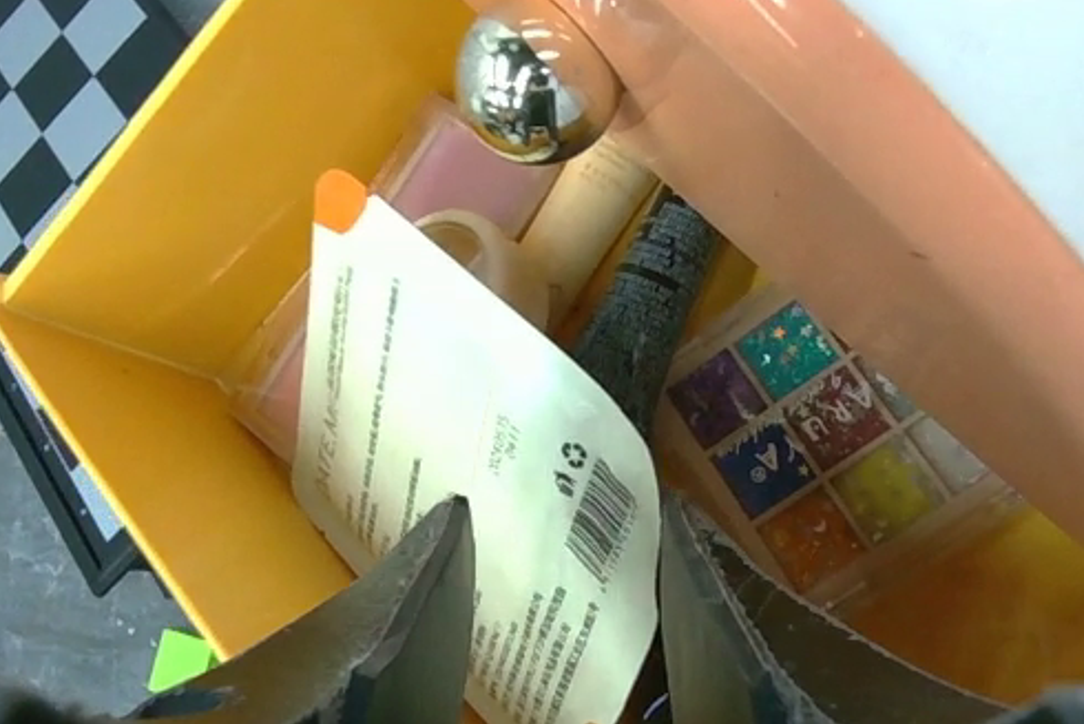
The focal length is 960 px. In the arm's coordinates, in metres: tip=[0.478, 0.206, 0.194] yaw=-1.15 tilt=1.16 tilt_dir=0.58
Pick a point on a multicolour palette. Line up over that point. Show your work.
Multicolour palette: pixel (824, 466)
Going straight down, the gripper lands at: (606, 535)
Error right in the picture ≈ 0.034 m
Error up in the picture ≈ 0.020 m
Picture right, in the arm's axes = (cos(yaw), sin(yaw)) = (cos(-1.15), sin(-1.15)) = (0.408, -0.913)
Picture up, in the arm's axes = (-sin(yaw), cos(yaw)) = (0.913, 0.408)
Move = error right · picture right + error up · picture up = 0.034 · (0.408, -0.913) + 0.020 · (0.913, 0.408) = (0.032, -0.023) m
Goal = tip + move = (0.478, 0.206) + (0.032, -0.023) = (0.510, 0.183) m
Distance to move = √(0.032² + (-0.023)²) = 0.039 m
Already lined up (within 0.02 m)? 0.039 ≥ 0.02, so no
